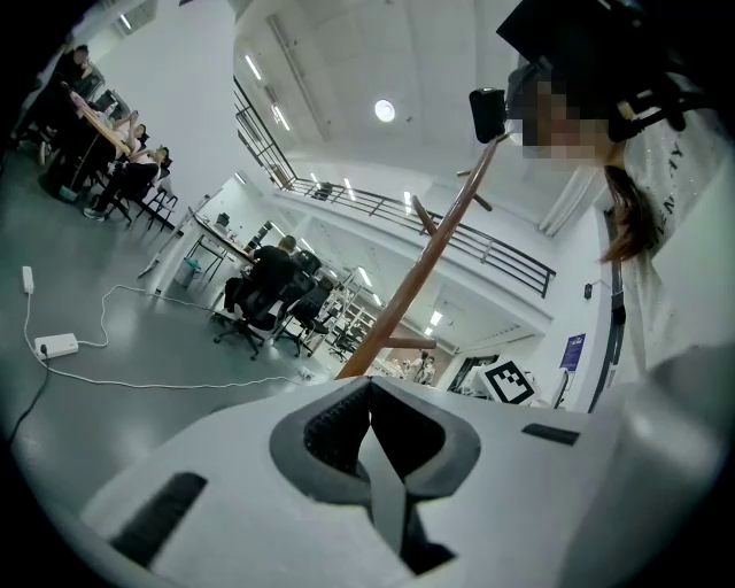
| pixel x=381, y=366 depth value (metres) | 4.60 |
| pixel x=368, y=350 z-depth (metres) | 0.26 |
